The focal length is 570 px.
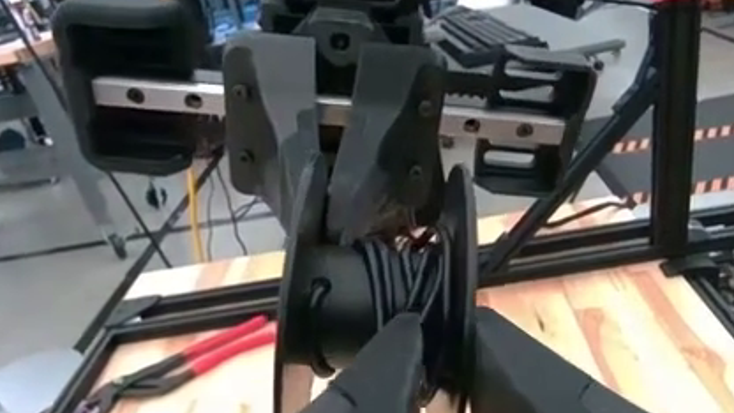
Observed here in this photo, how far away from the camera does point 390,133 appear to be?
0.576 feet

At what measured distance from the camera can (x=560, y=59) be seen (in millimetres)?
203

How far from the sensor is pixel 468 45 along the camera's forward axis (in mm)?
1113

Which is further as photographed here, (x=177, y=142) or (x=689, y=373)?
(x=689, y=373)

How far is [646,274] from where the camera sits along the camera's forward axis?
2.254 ft

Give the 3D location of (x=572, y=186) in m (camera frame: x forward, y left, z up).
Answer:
(0.663, -0.242, 0.023)

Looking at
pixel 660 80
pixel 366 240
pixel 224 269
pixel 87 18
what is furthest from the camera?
pixel 224 269

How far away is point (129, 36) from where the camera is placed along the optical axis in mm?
199

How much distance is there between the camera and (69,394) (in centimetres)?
68.9

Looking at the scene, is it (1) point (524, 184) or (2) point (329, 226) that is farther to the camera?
(1) point (524, 184)

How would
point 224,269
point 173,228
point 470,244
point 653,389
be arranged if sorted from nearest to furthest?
point 470,244 → point 653,389 → point 224,269 → point 173,228

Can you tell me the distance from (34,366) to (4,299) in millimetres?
745

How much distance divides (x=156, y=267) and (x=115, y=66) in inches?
105.40

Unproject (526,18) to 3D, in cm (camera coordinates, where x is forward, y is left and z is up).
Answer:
(128.3, -35.9, 41.9)

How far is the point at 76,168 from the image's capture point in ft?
8.998

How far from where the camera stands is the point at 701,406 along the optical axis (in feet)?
1.636

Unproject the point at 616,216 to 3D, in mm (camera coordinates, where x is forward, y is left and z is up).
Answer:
(807, -361, -14)

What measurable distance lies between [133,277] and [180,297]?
1.983 metres

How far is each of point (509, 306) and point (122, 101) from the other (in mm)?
576

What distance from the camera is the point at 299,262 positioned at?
13.0 cm

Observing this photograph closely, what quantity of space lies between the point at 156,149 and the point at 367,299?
4.67 inches

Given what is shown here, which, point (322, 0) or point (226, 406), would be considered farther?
point (226, 406)

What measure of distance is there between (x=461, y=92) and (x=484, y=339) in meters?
0.137
